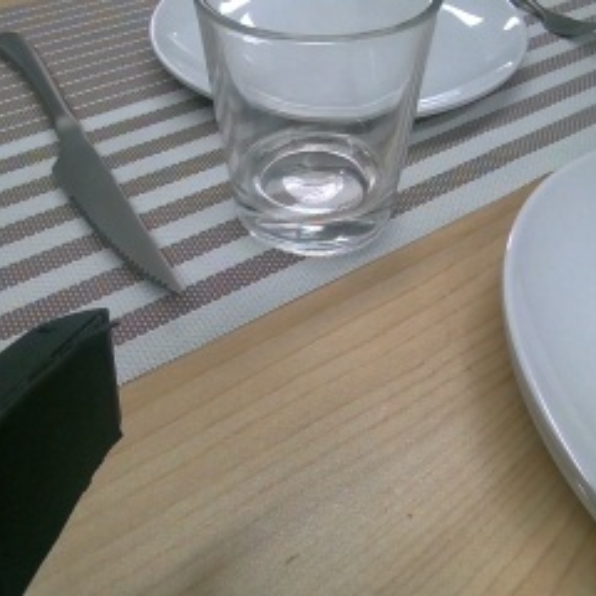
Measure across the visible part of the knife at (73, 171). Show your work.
Physical size ≈ 2.0 cm
Opposite edges: (57, 181), (98, 156)
Apparent size = sqrt((98 - 57)^2 + (181 - 156)^2) = 48 px
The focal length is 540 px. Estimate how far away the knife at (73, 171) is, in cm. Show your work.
Depth = focal length * physical size / apparent size = 540 * 2.0 / 48 = 22.5 cm
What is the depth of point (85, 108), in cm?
26.5
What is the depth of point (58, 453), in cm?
7.3
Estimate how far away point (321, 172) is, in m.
0.172
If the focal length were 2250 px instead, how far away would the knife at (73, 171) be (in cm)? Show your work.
Depth = focal length * physical size / apparent size = 2250 * 2.0 / 48 = 93.8 cm
